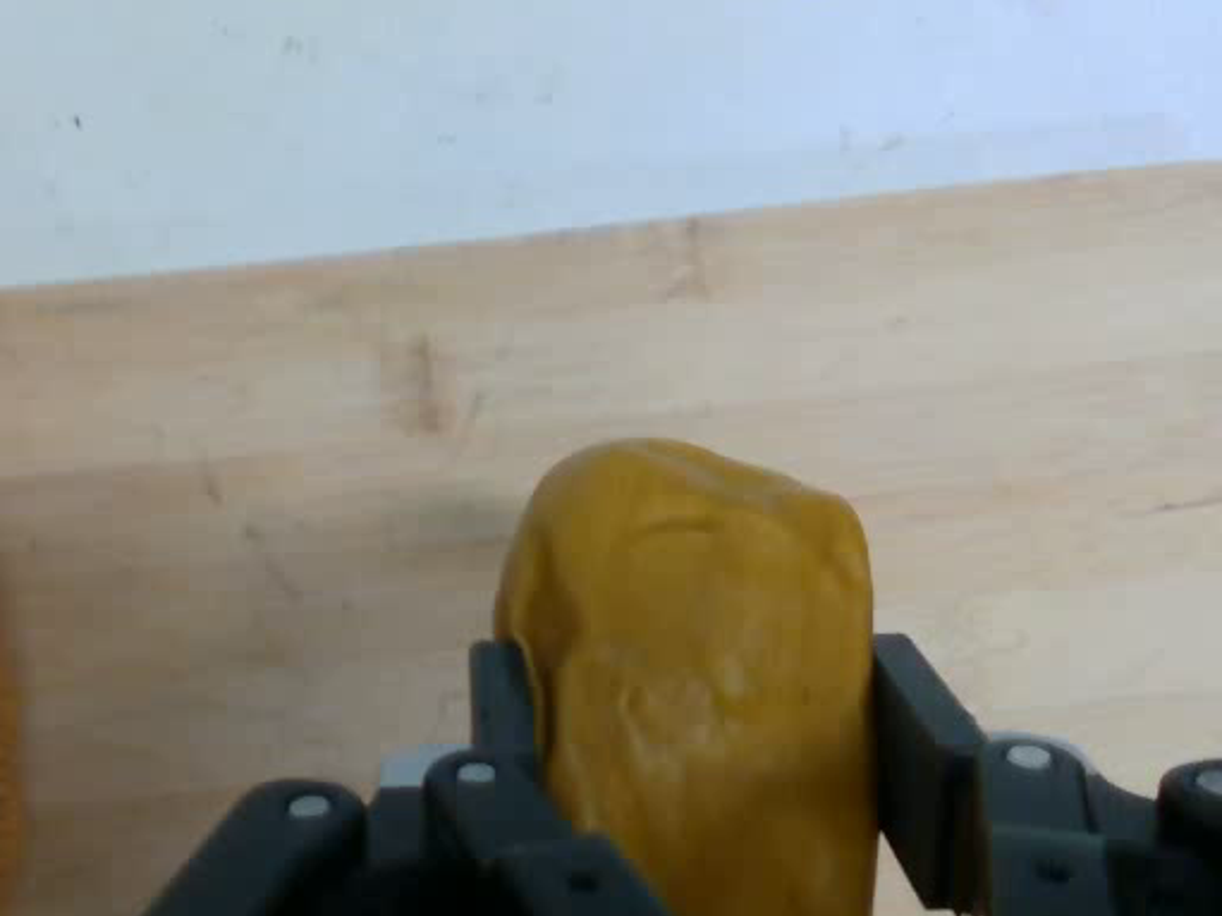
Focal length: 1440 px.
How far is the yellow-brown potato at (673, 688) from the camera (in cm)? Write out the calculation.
Real size ~ 4.2 cm
Endpoints: (533, 691), (872, 684)
Size in pixels = sqrt((872 - 533)**2 + (691 - 684)**2) = 339 px
Distance = focal length * real size / size in pixels = 1440 * 4.2 / 339 = 17.8 cm
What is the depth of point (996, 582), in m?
0.308
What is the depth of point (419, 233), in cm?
35.0
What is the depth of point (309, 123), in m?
0.352
